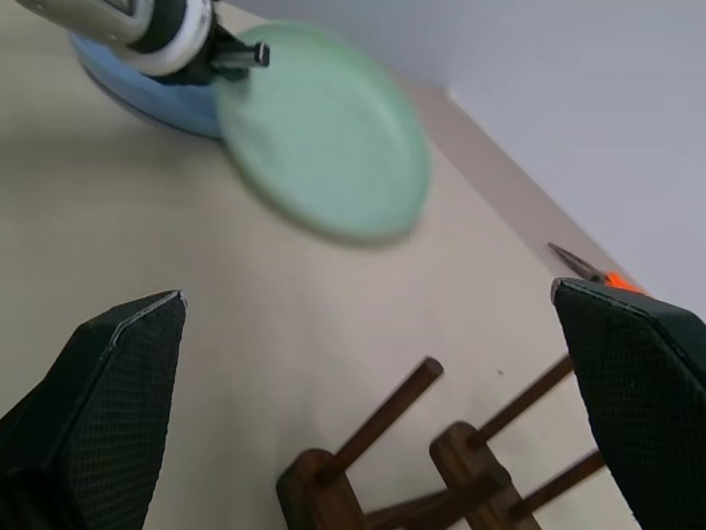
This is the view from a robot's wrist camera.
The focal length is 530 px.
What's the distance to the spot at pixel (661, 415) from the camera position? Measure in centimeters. 7.5 centimeters
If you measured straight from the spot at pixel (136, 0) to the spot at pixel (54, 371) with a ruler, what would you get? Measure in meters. 0.225 meters
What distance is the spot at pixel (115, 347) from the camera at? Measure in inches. 2.8 inches
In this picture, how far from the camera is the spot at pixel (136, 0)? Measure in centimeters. 23.5 centimeters
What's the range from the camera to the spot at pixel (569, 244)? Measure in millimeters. 639 millimeters
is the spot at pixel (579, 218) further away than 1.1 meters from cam no
